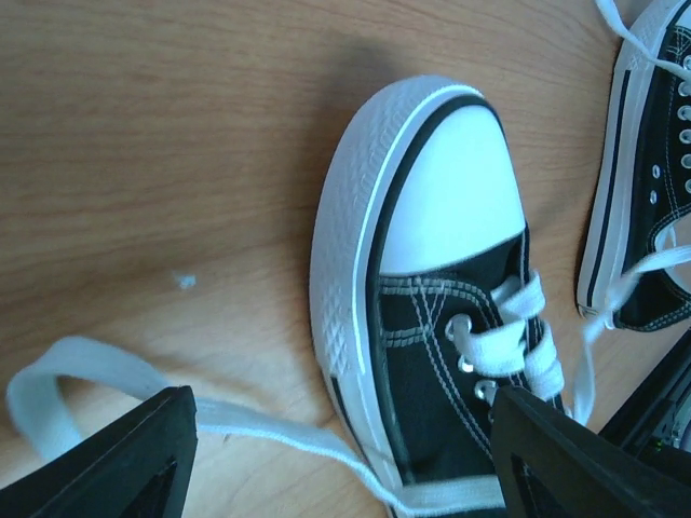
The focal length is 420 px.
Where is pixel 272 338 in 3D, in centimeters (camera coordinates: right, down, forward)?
(-2.3, 2.5, 13.8)

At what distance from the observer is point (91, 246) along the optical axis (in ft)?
0.337

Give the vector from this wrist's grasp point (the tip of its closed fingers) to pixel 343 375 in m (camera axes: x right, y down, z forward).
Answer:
(0.000, 0.002, 0.040)

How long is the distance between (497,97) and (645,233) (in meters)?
0.152

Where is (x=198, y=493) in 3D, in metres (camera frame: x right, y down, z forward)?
(-0.043, 0.070, 0.126)

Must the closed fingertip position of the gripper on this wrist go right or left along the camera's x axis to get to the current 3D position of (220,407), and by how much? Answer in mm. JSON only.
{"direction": "left", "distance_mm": 37}

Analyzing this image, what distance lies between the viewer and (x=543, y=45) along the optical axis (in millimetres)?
236

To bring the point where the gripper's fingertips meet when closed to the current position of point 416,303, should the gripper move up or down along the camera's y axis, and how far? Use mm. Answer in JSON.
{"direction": "up", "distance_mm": 21}

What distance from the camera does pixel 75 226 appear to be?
0.329 feet

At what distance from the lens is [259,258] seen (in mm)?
133

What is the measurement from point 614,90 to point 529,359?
25.5cm

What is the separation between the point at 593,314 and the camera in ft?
0.936

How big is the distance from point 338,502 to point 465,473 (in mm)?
52

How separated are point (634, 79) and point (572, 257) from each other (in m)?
0.131

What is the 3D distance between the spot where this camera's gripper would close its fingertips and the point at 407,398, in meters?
0.048

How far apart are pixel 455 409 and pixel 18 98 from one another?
0.149m

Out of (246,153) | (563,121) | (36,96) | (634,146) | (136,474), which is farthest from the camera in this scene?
(634,146)

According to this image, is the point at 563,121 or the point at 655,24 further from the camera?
the point at 655,24

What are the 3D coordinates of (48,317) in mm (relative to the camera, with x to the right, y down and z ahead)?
(-69, 13, 98)

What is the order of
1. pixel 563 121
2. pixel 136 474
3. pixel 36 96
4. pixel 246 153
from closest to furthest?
pixel 136 474 < pixel 36 96 < pixel 246 153 < pixel 563 121

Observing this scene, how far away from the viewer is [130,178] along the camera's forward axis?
0.107 meters

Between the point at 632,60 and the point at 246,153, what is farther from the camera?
the point at 632,60

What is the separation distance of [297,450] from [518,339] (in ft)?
0.280

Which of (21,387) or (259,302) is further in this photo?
(259,302)

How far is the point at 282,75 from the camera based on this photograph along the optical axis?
0.132 m

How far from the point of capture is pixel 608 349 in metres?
0.347

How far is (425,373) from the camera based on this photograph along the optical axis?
13.8 centimetres
